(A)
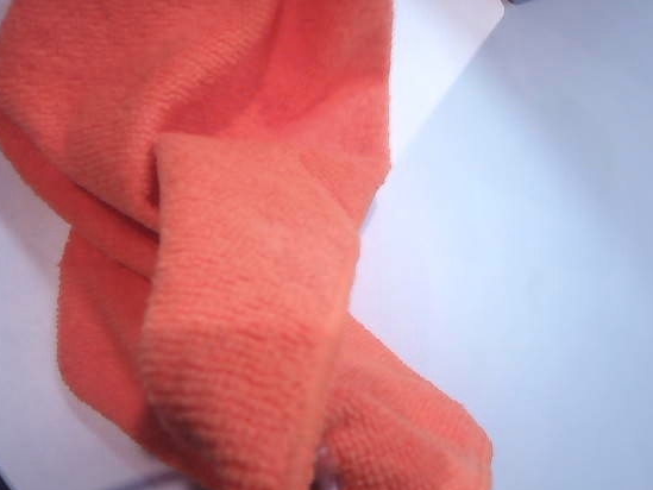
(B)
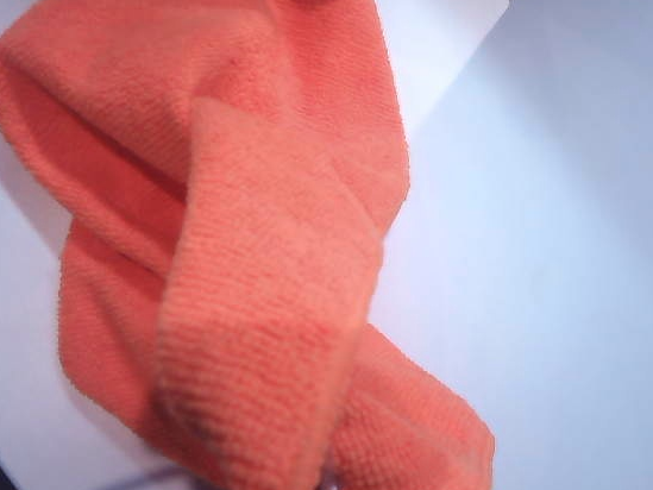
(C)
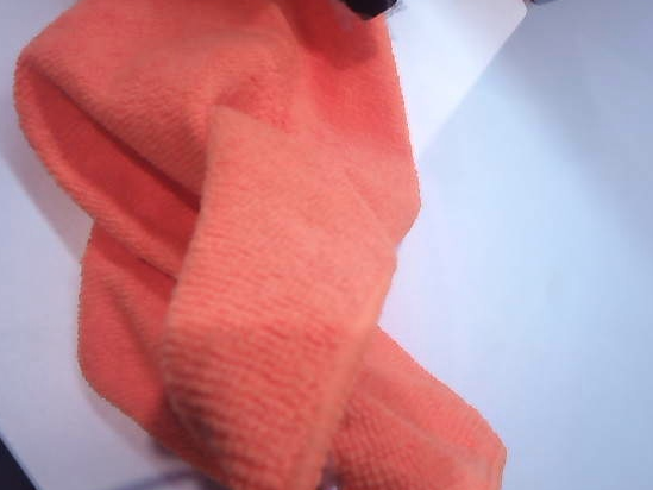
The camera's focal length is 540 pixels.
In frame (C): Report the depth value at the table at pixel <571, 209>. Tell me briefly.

Roughly 26.5cm.

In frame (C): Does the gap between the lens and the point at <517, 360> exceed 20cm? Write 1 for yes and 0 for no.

1

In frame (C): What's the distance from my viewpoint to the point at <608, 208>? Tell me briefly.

The point at <608, 208> sits about 27.0cm away.

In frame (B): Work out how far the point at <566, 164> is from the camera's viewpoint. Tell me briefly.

Roughly 27.3cm from the viewpoint.

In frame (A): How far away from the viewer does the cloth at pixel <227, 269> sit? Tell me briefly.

Its depth is about 11.6cm.

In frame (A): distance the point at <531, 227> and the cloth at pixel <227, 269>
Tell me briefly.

Just about 19.1cm.

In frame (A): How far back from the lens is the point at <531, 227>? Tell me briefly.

The point at <531, 227> sits about 26.3cm away.

